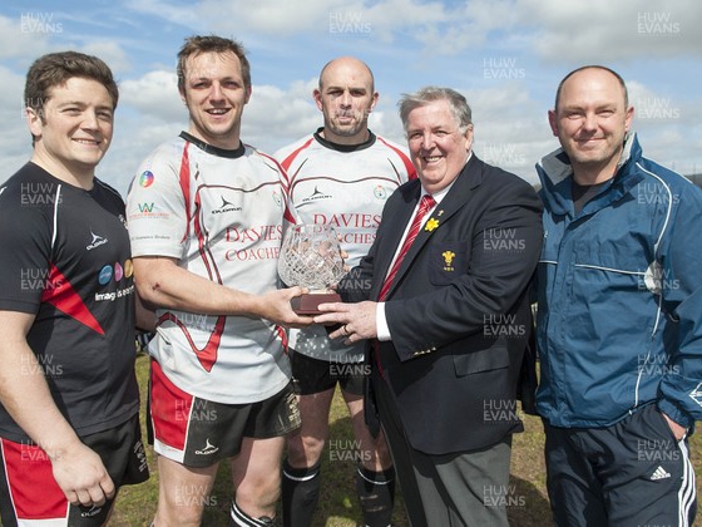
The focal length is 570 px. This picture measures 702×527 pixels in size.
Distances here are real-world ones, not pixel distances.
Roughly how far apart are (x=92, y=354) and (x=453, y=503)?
182 centimetres

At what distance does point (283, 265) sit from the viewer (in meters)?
3.09

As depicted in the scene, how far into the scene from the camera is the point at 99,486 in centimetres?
235

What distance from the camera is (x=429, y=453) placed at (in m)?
2.71

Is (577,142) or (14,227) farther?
(577,142)

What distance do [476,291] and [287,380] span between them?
4.21 ft

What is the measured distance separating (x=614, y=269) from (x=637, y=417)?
2.22ft

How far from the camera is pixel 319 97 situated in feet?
13.8

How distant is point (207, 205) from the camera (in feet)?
9.59

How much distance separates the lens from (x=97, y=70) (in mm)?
2659

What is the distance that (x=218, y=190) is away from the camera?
2956 mm

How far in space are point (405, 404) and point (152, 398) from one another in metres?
1.36

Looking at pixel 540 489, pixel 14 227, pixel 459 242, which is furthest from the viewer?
pixel 540 489

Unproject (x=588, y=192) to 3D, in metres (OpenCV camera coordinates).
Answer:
(1.17, -0.35, 2.79)

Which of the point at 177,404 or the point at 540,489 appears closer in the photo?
the point at 177,404

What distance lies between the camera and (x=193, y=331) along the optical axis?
116 inches

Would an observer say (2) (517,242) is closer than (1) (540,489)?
Yes

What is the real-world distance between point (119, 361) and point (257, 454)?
936 millimetres

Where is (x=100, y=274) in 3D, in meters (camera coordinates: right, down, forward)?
(-1.14, 0.05, 2.64)

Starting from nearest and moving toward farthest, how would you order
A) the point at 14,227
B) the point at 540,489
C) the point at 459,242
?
the point at 14,227, the point at 459,242, the point at 540,489

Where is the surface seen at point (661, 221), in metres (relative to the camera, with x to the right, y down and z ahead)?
(1.36, -0.18, 2.49)

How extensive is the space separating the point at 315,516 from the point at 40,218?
3.41m

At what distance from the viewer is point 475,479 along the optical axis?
2.70 m
